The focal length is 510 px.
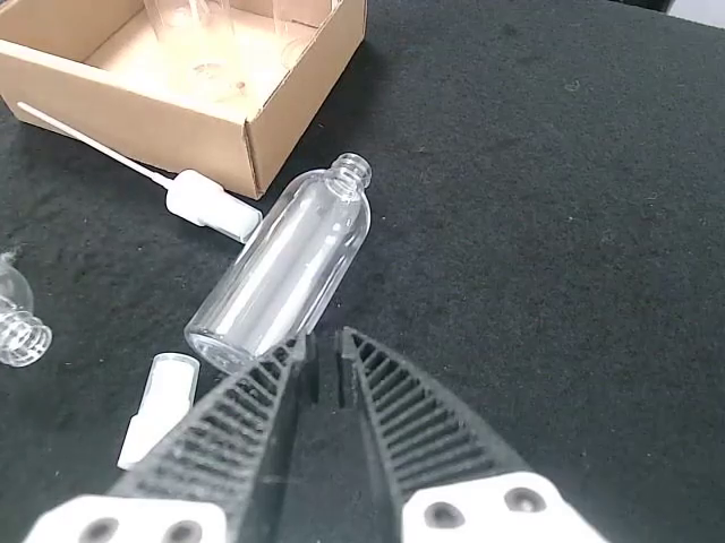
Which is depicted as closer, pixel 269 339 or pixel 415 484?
pixel 415 484

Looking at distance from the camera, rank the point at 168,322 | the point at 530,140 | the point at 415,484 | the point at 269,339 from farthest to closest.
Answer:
1. the point at 530,140
2. the point at 168,322
3. the point at 269,339
4. the point at 415,484

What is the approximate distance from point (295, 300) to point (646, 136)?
0.705 ft

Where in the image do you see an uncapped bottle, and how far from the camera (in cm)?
(283,272), 19.4 cm

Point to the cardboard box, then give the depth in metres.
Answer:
[170,131], 0.236 metres

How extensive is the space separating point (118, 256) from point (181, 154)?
5.6 cm

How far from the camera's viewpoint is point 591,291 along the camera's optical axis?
23.0 cm

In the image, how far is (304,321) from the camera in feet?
0.633

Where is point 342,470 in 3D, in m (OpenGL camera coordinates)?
(-0.005, -0.077, -0.192)

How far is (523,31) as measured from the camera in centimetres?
32.1

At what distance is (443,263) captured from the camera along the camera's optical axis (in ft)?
0.775

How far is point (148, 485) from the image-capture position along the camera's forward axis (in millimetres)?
82

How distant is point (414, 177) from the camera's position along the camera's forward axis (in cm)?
26.1

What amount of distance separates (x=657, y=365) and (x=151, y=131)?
246 millimetres

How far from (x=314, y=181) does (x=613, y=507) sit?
0.169m

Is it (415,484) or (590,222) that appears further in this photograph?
(590,222)

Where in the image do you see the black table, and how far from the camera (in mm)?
[545,225], 248 mm

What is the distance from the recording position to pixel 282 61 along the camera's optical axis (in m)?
0.304

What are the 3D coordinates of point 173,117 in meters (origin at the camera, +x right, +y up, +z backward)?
(-0.080, 0.065, -0.228)

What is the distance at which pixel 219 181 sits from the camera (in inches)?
9.95
